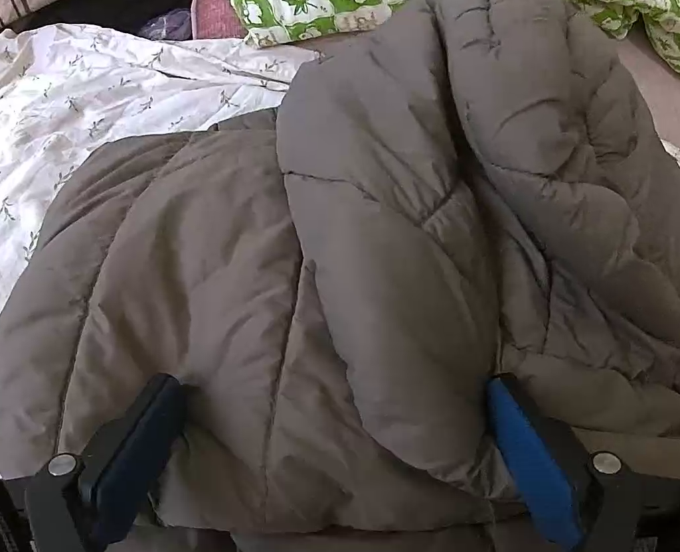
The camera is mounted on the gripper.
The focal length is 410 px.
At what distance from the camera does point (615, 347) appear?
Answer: It's 10.1 cm away.
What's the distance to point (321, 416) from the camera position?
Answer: Close to 9.2 cm.
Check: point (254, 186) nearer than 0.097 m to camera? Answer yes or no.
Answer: No.
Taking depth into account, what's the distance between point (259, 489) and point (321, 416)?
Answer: About 2.4 cm, straight-line.
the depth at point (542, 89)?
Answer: Looks like 9.9 cm.
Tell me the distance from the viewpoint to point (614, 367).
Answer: 10.1 cm or so.
